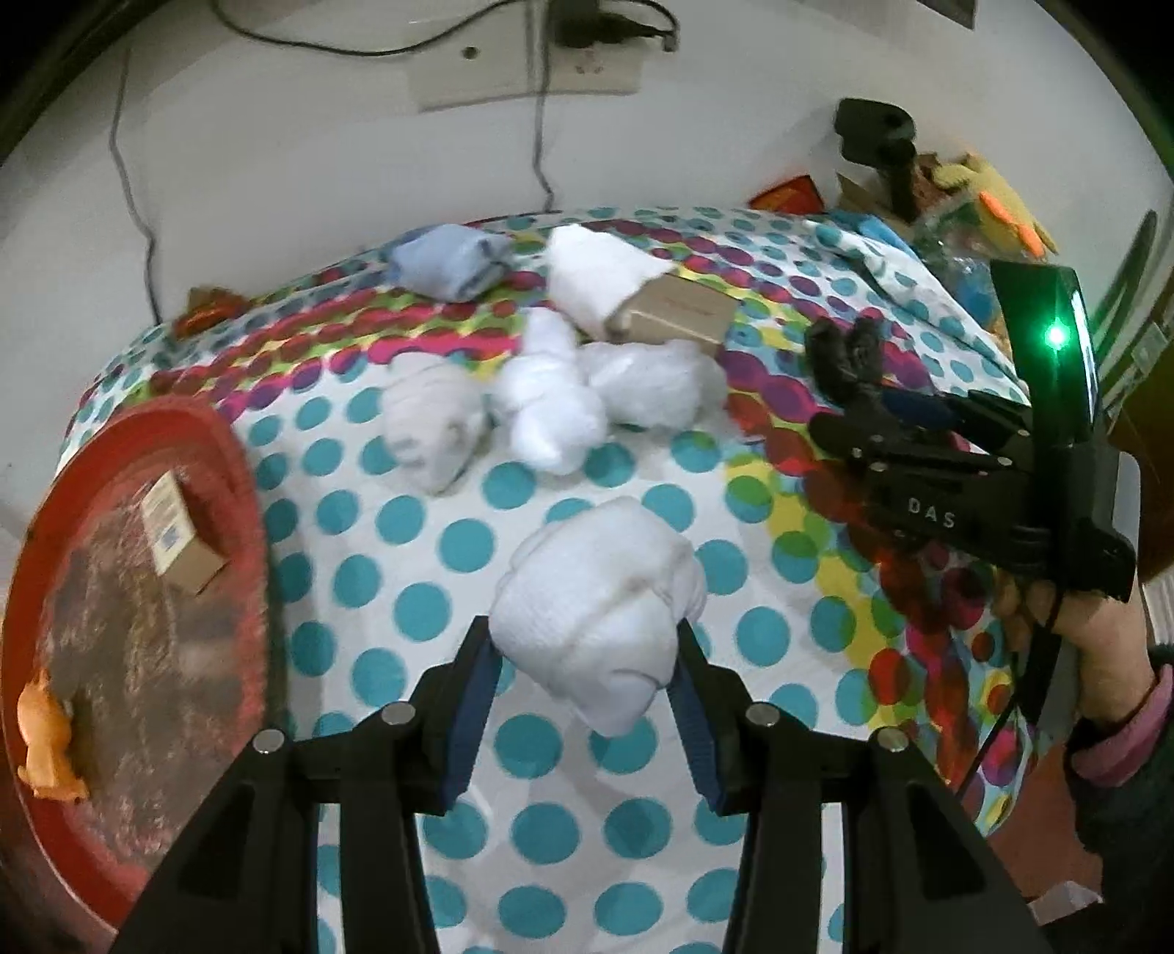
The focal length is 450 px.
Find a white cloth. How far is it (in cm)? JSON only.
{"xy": [596, 591], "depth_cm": 9.9}
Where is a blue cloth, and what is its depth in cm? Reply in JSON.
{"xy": [446, 263], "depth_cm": 23.5}
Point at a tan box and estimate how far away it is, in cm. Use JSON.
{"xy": [202, 561], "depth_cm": 15.9}
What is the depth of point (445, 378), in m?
0.184
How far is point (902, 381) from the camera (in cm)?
23.6
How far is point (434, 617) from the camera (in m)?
0.169
